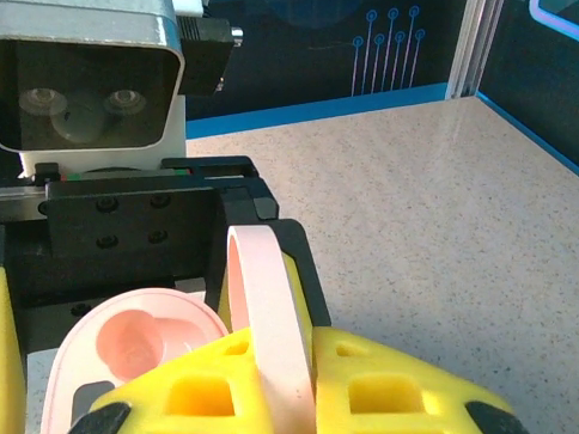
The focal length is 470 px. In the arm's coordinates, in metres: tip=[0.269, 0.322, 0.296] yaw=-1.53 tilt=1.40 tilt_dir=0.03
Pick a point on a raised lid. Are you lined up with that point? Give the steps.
Raised lid: pixel (268, 329)
Where the gripper would land if lowered straight down: (295, 352)
Gap right in the picture ≈ -0.005 m
Gap up in the picture ≈ -0.007 m (measured parallel to the ground, though from here the point appears above the landing spot)
Picture right, in the arm's axes = (cos(yaw), sin(yaw)) = (cos(-1.53), sin(-1.53)) = (0.041, -0.999)
Picture up, in the arm's axes = (-sin(yaw), cos(yaw)) = (0.999, 0.041)
Move = gap right · picture right + gap up · picture up = -0.005 · (0.041, -0.999) + (-0.007) · (0.999, 0.041) = (-0.007, 0.005) m
Target = tip + move = (0.269, 0.322) + (-0.007, 0.005) = (0.262, 0.327) m
Length of the move = √((-0.007)² + 0.005²) = 0.009 m
Lined up (within 0.02 m)? 0.009 < 0.02, so yes
